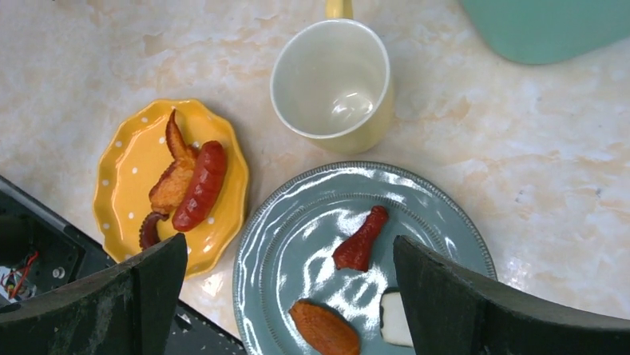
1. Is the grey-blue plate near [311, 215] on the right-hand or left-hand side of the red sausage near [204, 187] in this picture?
Right
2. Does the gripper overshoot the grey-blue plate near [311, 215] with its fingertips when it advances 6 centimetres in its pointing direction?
No
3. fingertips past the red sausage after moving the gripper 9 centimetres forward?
No
